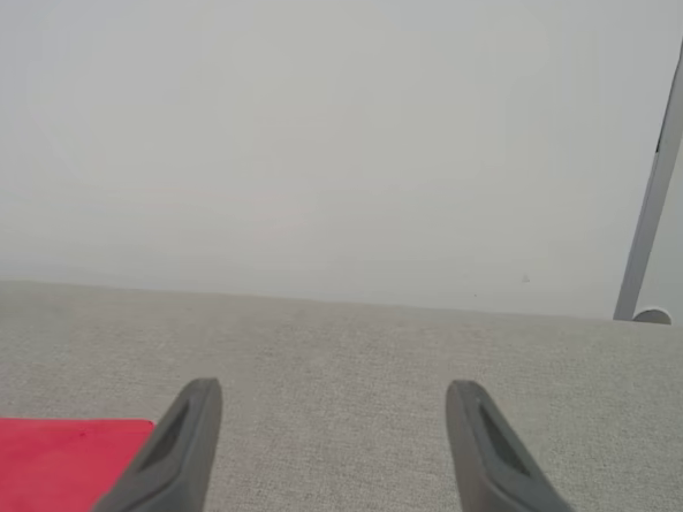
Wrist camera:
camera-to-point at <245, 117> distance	61.3 centimeters
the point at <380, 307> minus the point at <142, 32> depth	-11.3 centimeters
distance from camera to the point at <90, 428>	28.6 centimeters
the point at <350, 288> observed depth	67.2 centimeters
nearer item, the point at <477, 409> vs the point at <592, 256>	The point at <477, 409>
